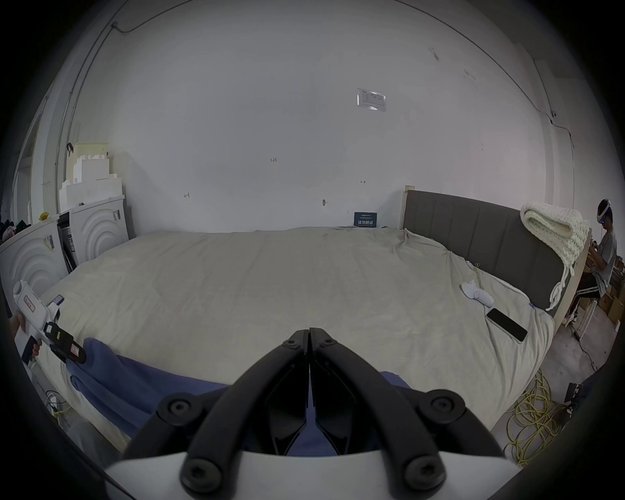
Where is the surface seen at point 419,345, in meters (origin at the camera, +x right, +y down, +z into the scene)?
(0.224, 0.199, 0.315)

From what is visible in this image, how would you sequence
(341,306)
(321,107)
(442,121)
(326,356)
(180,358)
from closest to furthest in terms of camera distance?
(326,356), (180,358), (341,306), (321,107), (442,121)

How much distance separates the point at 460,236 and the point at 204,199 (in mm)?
1524

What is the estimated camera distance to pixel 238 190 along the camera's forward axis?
3.697 ft

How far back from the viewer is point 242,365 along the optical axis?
0.28m

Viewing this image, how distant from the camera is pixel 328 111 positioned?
1.01m

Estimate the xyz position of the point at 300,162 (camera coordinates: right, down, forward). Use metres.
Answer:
(-0.076, -0.569, 1.116)

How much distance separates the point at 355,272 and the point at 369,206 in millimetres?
793

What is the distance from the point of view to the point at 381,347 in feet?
1.06

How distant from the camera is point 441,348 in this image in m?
0.29

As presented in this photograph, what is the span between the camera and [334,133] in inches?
41.94

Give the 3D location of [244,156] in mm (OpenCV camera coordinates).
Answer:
(-444, -614, 1057)

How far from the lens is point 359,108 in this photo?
1.01 metres

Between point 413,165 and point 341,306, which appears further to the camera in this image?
point 413,165

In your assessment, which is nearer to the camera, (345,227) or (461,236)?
(461,236)

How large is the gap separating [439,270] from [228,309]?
72.7 cm

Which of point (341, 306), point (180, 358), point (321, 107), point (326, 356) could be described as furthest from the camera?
point (321, 107)

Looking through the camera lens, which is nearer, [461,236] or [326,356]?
[326,356]

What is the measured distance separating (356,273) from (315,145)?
2.977 ft

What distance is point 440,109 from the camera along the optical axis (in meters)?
1.01

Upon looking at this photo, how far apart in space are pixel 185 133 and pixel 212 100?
0.984ft

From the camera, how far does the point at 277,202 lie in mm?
1186

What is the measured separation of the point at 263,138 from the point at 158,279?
3.307 ft
